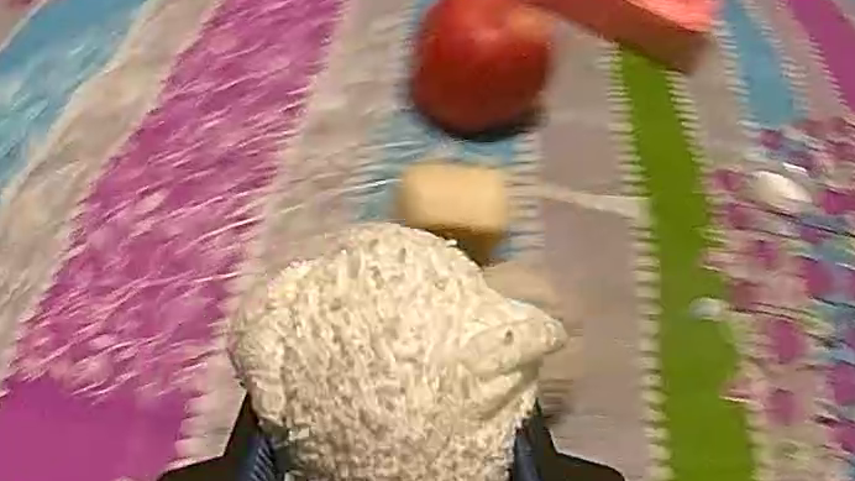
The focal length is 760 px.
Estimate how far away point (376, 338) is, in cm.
10.1
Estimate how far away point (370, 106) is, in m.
0.398
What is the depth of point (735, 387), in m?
0.302
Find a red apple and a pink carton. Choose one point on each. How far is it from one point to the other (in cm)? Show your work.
Red apple: at (484, 46), depth ≈ 37.1 cm
Pink carton: at (629, 1), depth ≈ 47.0 cm
Gap across the image ≈ 12.5 cm
Depth gap = 47.0 - 37.1 = 9.9 cm
Distance = √(gap across the image² + depth gap²) = √(12.5² + 9.9²) = 15.9 cm
